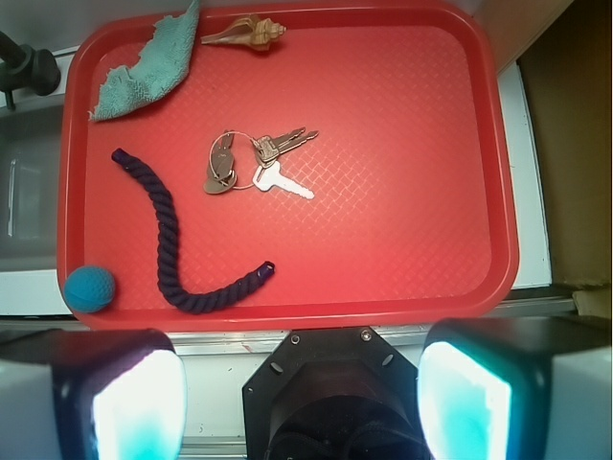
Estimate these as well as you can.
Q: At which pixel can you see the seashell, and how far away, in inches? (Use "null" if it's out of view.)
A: <247, 34>, 11 in
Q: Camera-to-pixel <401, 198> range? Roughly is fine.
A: 11 in
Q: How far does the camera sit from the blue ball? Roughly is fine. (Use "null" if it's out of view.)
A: 10 in
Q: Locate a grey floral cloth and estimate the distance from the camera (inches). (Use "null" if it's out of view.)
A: null
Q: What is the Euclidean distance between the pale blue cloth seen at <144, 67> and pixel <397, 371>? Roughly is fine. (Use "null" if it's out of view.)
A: 13 in
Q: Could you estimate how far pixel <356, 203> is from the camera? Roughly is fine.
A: 11 in
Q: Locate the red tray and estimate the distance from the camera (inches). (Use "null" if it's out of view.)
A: <421, 115>, 11 in
